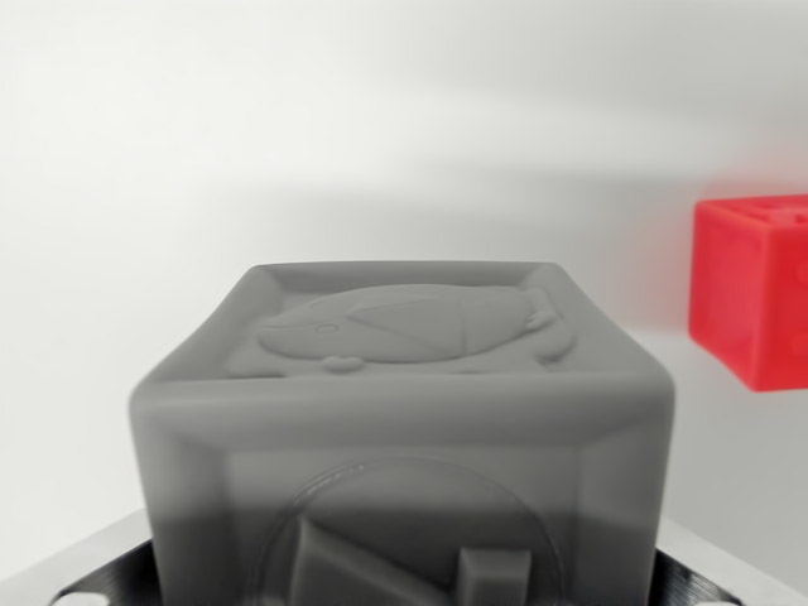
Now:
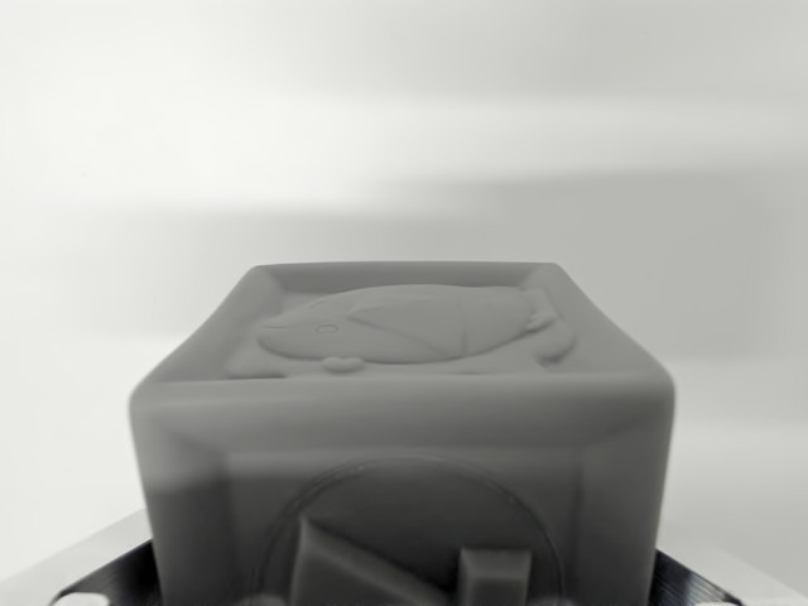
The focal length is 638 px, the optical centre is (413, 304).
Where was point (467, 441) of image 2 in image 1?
moved
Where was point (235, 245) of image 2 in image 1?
out of view
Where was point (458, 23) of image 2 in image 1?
out of view
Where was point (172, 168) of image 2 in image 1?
out of view
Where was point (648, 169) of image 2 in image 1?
[52, 194]
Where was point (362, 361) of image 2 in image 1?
moved
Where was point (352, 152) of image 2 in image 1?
out of view
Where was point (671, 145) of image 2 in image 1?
[66, 177]
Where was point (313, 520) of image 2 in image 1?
moved
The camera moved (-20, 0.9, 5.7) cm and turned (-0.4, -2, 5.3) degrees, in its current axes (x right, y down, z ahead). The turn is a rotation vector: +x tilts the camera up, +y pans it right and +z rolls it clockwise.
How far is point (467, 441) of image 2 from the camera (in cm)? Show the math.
Match in image 1: it moved, so can't triangulate
Estimated depth ≈ 6.8 cm
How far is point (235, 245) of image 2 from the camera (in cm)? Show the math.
Match in image 1: out of view, so can't triangulate
Estimated depth ≈ 19.7 cm
